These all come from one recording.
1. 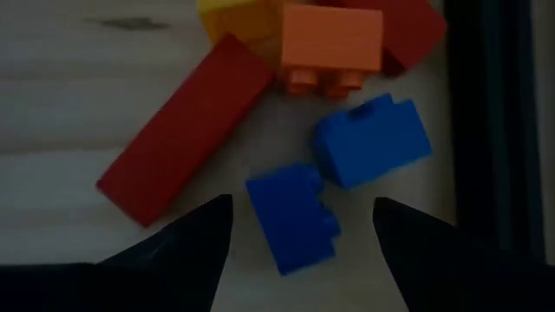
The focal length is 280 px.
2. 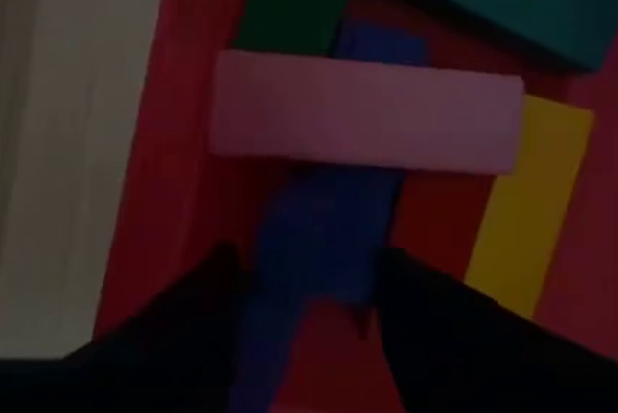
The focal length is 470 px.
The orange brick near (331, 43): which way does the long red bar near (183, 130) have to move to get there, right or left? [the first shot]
right
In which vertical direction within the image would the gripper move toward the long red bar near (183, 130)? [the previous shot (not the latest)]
up
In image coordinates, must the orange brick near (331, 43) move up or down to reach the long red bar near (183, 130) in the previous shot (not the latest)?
down
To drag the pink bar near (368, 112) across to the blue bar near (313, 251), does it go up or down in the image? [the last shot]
down
